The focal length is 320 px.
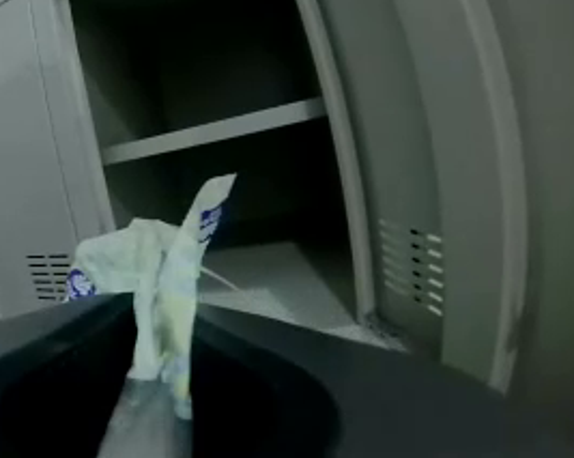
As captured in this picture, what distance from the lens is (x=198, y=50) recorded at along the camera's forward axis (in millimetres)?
596

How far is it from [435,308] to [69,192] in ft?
1.14

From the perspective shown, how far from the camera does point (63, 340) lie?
70 millimetres

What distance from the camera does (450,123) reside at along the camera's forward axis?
183 mm

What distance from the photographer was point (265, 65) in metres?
0.62

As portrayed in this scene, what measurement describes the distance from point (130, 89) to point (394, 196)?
44.7 centimetres

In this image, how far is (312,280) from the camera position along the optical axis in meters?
0.44

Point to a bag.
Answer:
[162, 231]

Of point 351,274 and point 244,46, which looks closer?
point 351,274

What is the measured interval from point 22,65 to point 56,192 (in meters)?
0.16

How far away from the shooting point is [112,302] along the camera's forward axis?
0.10 m

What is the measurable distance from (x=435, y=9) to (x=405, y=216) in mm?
148

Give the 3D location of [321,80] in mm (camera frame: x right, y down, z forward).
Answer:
(35, -121, 267)

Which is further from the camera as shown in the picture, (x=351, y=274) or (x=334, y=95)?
(x=351, y=274)

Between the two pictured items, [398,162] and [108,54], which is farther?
[108,54]

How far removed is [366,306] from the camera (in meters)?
0.33

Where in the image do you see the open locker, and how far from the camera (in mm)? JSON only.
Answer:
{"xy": [213, 132], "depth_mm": 328}

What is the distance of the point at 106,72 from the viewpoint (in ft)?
1.27

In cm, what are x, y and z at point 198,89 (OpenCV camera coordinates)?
(-17.1, -29.0, 62.3)
